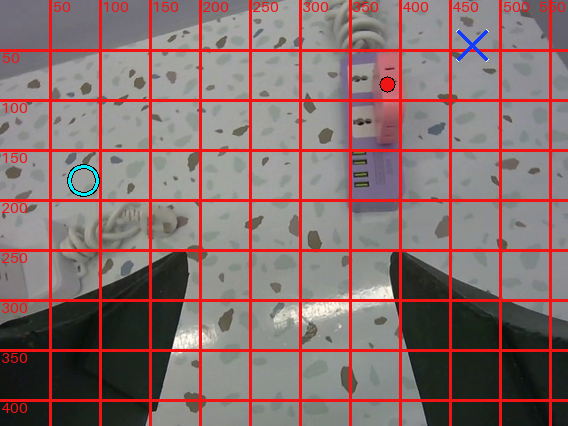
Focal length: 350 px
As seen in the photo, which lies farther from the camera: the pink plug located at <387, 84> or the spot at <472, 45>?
the spot at <472, 45>
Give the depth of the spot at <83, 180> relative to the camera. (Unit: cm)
38.0 centimetres
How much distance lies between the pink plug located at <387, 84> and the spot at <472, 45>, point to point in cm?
18.8 centimetres
